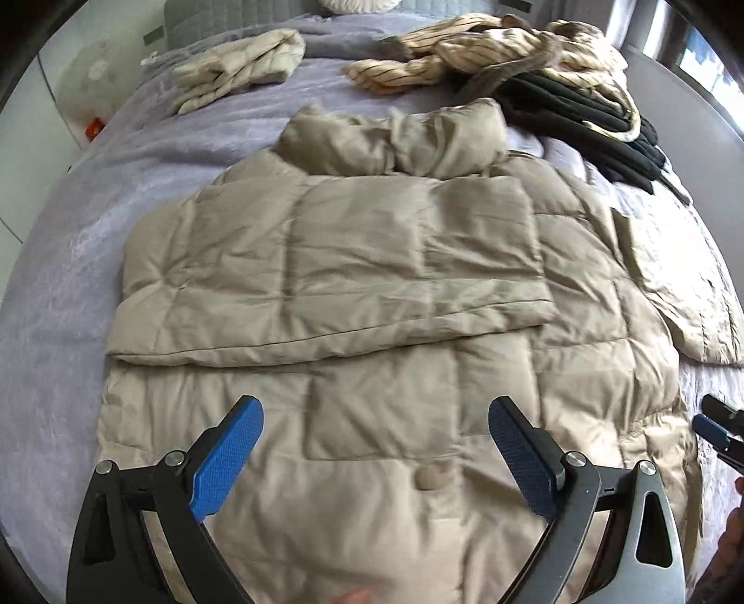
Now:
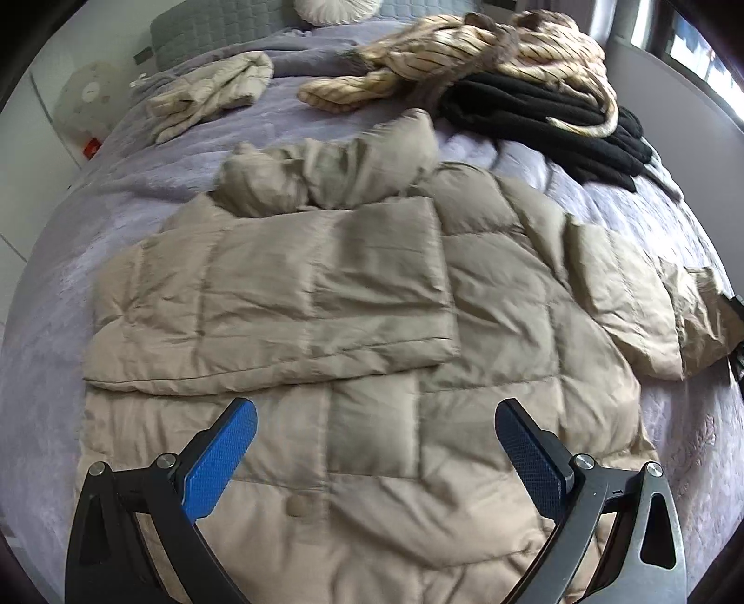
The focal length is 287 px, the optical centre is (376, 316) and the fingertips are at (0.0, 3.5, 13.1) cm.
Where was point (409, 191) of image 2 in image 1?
[492, 170]
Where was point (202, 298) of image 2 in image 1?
[289, 253]
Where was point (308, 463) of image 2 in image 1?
[443, 426]
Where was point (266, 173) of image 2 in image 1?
[350, 135]
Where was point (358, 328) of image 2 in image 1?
[477, 287]
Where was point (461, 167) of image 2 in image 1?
[528, 156]
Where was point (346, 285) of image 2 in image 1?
[456, 247]
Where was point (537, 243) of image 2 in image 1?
[598, 229]
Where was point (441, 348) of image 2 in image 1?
[549, 309]
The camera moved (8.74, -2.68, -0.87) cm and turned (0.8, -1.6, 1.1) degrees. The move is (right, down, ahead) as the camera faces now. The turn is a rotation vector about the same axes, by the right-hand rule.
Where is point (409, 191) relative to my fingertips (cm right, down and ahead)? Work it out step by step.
Match in image 1: (492, 170)
Lens distortion: too large to triangulate
Depth by eye ≈ 25.2 cm
Right of the camera ≈ 3.1 cm
Down from the camera ≈ -11.8 cm
From the fingertips = (right, down, depth) − fingertips = (3.1, -11.8, 25.2) − (0.0, 3.5, 13.1) = (3.1, -15.3, 12.1) cm
Is that point where the fingertips would close? no
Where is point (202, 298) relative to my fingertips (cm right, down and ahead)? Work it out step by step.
Match in image 1: (289, 253)
Lens distortion: too large to triangulate
Depth by eye ≈ 20.3 cm
Right of the camera ≈ -14.3 cm
Down from the camera ≈ -1.5 cm
From the fingertips = (right, down, depth) − fingertips = (-14.3, -1.5, 20.3) − (0.0, 3.5, 13.1) = (-14.3, -5.0, 7.2) cm
Is that point where the fingertips would close? no
